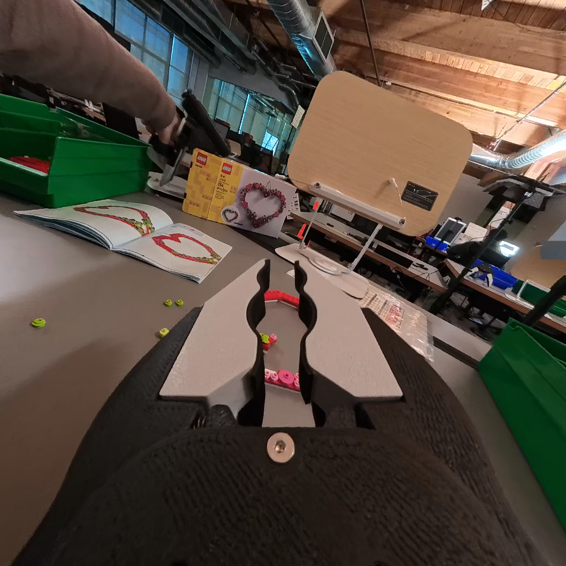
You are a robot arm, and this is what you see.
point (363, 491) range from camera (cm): 4.4
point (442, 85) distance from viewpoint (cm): 433.2
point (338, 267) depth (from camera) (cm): 61.4
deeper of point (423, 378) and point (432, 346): point (432, 346)
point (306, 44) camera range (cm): 363.0
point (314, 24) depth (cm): 333.1
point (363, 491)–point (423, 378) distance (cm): 3.7
